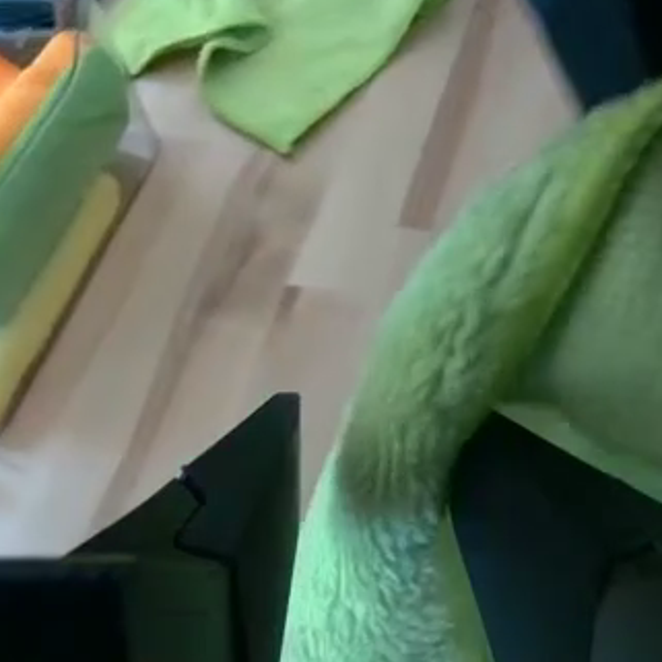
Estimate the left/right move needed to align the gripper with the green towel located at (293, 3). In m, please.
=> Left 0.023m.
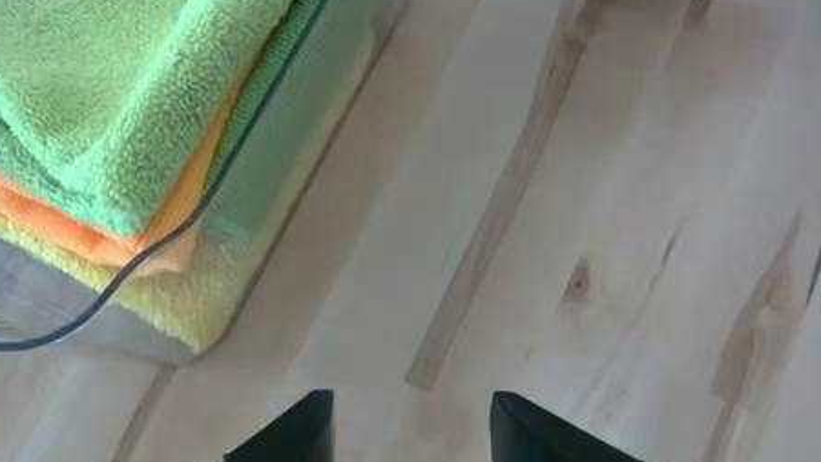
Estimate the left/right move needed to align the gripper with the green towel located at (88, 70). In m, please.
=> Left 0.101m.
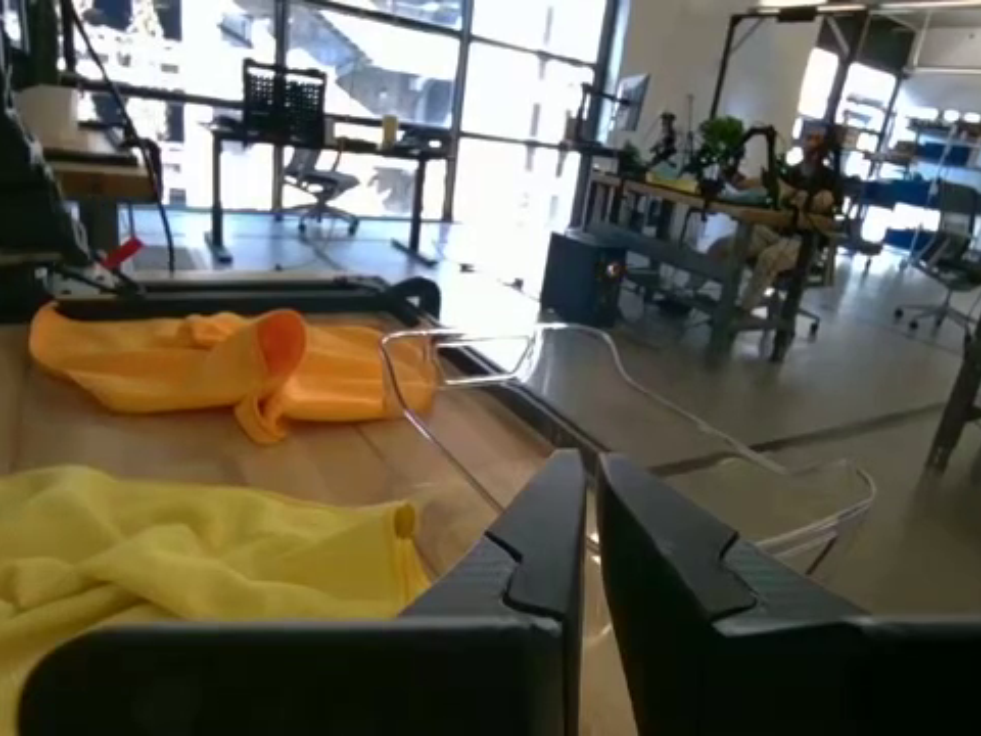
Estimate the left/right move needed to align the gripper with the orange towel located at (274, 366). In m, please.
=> Left 0.210m.
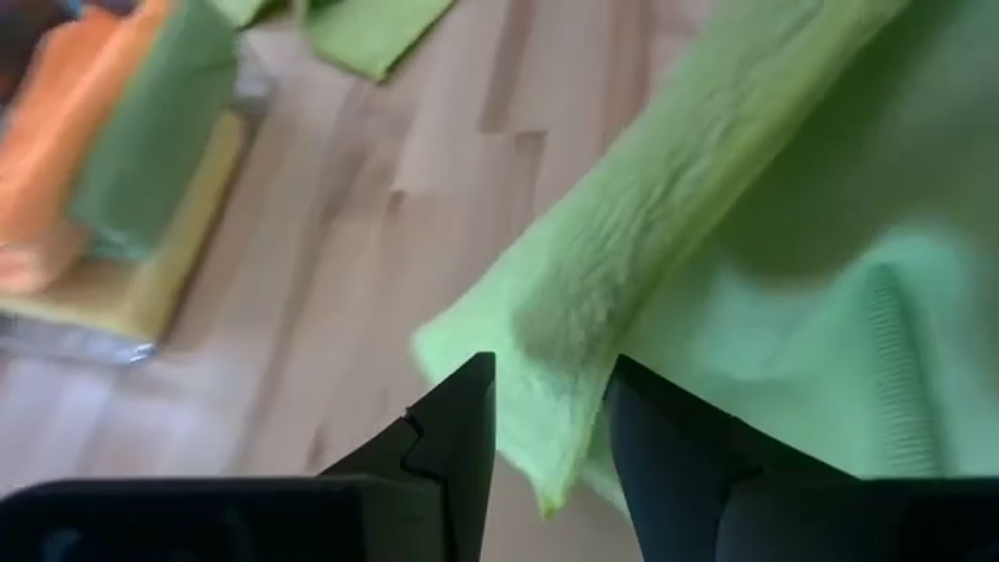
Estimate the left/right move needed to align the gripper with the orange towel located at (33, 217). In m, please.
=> Left 0.237m.
